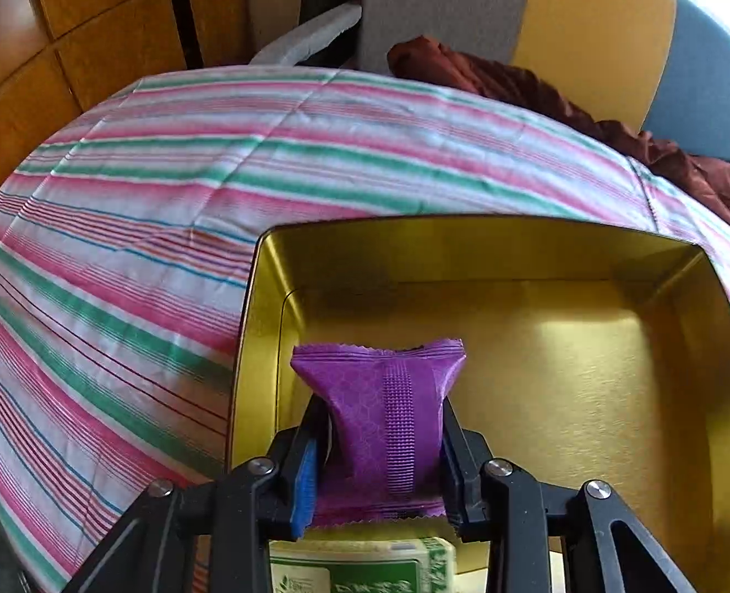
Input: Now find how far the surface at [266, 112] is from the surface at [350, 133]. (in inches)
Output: approx. 3.9 inches
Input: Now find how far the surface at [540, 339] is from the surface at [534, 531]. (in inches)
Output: approx. 5.4 inches
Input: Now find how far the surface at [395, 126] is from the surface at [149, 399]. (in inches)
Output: approx. 10.6 inches
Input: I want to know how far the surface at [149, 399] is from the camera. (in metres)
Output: approx. 0.151 metres
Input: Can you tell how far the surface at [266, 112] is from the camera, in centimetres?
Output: approx. 28.3 centimetres
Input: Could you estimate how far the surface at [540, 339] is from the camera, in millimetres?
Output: approx. 165 millimetres
